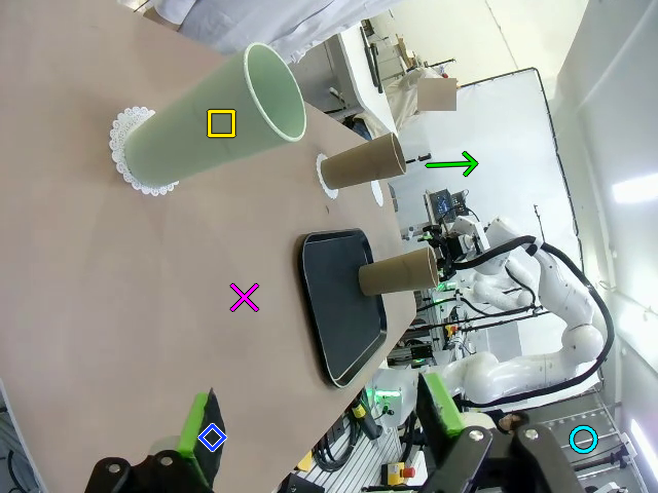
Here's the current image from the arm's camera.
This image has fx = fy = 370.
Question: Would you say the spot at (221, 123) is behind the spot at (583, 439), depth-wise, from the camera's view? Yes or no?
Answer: no

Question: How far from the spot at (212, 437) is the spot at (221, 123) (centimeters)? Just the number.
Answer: 21.8

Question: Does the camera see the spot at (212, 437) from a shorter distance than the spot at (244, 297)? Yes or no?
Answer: yes

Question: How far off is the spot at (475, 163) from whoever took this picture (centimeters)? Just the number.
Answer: 342.3

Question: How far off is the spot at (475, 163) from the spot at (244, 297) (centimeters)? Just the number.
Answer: 351.6

